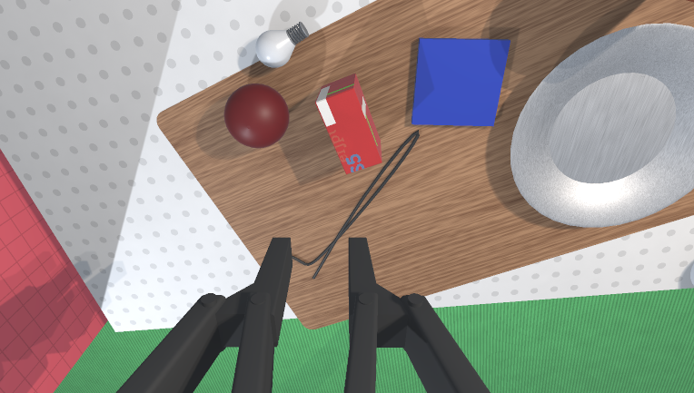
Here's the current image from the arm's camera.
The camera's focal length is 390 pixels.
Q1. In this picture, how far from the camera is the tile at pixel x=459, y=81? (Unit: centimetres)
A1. The depth is 34.2 centimetres.

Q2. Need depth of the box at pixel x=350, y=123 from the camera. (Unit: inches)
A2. 12.5 inches.

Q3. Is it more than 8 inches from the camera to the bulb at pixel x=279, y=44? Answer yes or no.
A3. yes

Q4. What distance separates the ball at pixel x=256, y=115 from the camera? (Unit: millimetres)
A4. Maybe 318 millimetres.

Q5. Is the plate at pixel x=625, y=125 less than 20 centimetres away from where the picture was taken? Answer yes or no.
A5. no

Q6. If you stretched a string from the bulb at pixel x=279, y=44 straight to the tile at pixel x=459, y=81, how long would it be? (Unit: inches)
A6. Around 6.2 inches.

